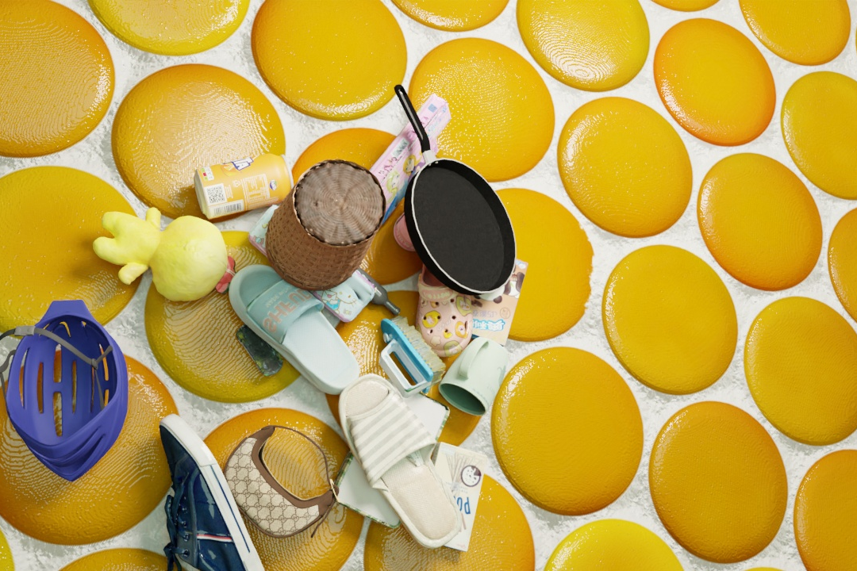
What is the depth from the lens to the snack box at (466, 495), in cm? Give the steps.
Opposite edges: (464, 449), (445, 546)
Physical span parallel to the image plane: about 15.4 cm
Apparent span = sqrt((464 - 445)^2 + (546 - 449)^2) = 99 px
Focal length: about 730 px
Depth = focal length * physical span / apparent span = 730 * 15.4 / 99 = 113.6 cm
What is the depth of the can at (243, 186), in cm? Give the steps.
Opposite edges: (197, 198), (290, 173)
Physical span parallel to the image plane: about 15.0 cm
Apparent span = sqrt((290 - 197)^2 + (198 - 173)^2) = 96 px
Depth = focal length * physical span / apparent span = 730 * 15.0 / 96 = 114.1 cm
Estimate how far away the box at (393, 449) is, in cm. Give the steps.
Opposite edges: (343, 391), (458, 530)
Physical span parallel to the image plane: about 27.6 cm
Apparent span = sqrt((458 - 343)^2 + (530 - 391)^2) = 180 px
Depth = focal length * physical span / apparent span = 730 * 27.6 / 180 = 111.9 cm
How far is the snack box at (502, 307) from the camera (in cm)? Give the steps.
Opposite edges: (517, 259), (494, 340)
Physical span parallel to the image plane: about 14.0 cm
Apparent span = sqrt((517 - 494)^2 + (340 - 259)^2) = 84 px
Depth = focal length * physical span / apparent span = 730 * 14.0 / 84 = 121.7 cm
